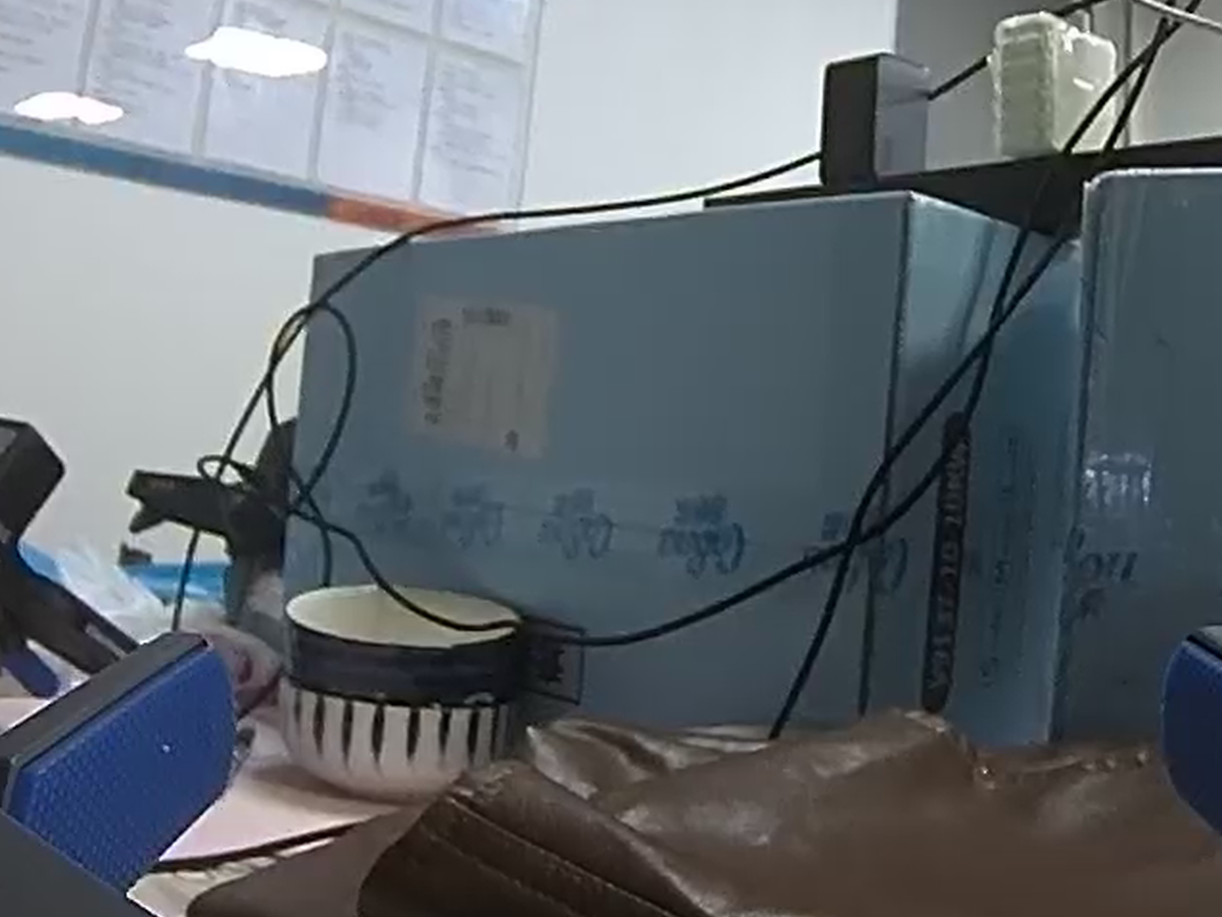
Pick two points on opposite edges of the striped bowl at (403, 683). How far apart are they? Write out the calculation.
Actual size ≈ 10.8 cm
Edge pixels: (282, 685), (519, 705)
Size in the image = √((519 - 282)² + (705 - 685)²) = 238 px
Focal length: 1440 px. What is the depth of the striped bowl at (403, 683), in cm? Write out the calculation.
Depth = focal length · actual size / size in the image = 1440 · 10.8 / 238 = 65.3 cm
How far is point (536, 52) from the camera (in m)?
2.82
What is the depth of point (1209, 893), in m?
0.26
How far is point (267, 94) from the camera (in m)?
2.38
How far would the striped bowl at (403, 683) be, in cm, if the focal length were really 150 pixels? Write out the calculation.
Depth = focal length · actual size / size in the image = 150 · 10.8 / 238 = 6.8 cm
